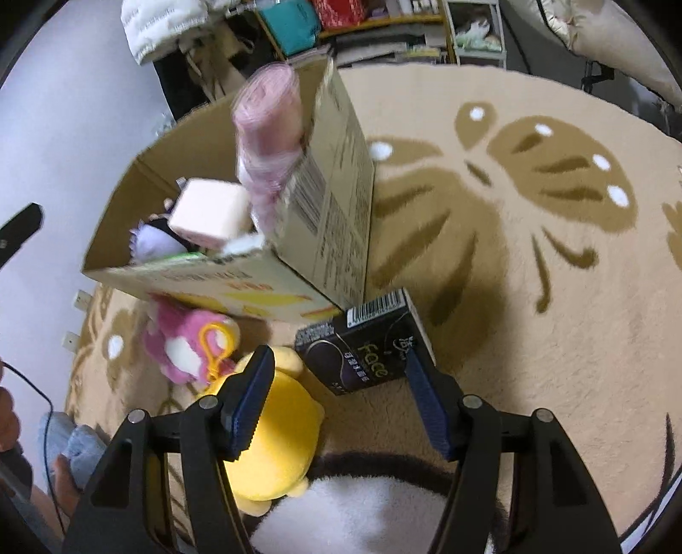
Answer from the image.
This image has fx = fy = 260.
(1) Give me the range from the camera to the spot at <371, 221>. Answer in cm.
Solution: The depth is 20.0 cm.
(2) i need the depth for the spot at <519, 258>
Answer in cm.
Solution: About 14.9 cm.
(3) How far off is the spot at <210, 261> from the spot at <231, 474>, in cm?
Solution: Best guess: 12.5 cm.
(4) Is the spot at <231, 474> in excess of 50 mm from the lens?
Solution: Yes
